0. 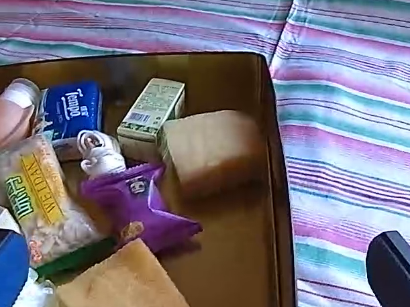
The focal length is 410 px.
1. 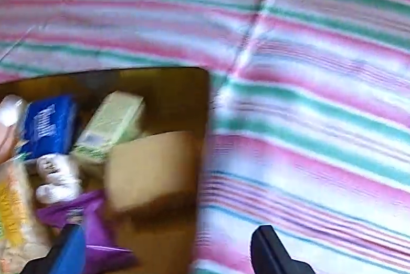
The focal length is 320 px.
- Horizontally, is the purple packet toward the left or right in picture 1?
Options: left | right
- left
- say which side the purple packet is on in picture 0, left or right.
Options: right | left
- left
